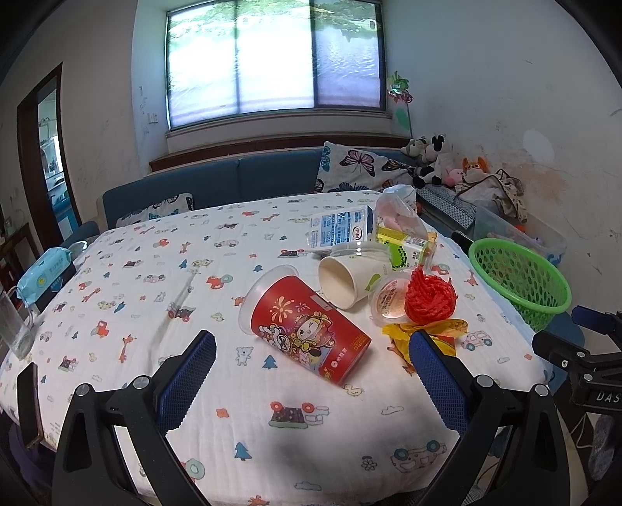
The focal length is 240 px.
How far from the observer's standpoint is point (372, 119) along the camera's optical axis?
1873 millimetres

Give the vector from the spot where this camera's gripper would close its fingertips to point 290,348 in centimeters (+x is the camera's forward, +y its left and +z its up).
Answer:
(8.2, 1.8, -4.3)

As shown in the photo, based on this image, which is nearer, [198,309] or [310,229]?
[198,309]

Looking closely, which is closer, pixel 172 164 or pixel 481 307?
pixel 481 307

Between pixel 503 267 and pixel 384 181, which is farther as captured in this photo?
pixel 384 181

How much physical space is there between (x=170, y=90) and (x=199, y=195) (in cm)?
132.8

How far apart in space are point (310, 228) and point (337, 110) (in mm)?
1943

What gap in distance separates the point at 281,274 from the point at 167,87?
7.904 ft

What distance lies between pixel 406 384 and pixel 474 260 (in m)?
0.305

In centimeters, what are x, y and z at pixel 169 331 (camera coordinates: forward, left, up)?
(27.9, 19.3, -9.1)

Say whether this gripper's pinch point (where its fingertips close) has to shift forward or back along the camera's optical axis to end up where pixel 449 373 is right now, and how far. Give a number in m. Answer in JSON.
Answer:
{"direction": "back", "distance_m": 0.060}

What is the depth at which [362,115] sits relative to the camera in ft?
6.047

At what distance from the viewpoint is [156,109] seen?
4.474ft

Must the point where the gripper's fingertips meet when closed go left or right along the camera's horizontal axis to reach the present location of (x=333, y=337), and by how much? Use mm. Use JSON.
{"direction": "right", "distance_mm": 20}

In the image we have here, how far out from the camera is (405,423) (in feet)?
0.576

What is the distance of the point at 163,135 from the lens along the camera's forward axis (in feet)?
5.148

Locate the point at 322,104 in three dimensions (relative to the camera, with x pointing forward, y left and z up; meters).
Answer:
(1.835, -0.112, 1.457)

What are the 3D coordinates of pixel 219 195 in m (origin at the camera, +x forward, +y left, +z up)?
(1.339, 0.553, 0.416)

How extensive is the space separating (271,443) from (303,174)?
4.506ft

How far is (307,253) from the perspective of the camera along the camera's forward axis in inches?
16.89

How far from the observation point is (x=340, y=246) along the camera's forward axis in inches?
12.88

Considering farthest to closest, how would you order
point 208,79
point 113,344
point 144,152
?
point 208,79 → point 144,152 → point 113,344

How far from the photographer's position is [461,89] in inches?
37.31

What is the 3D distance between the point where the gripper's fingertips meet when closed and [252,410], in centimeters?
13.7

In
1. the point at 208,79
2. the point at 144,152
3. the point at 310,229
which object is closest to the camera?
the point at 310,229

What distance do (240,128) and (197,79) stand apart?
2.307ft

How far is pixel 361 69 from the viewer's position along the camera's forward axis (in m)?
1.662
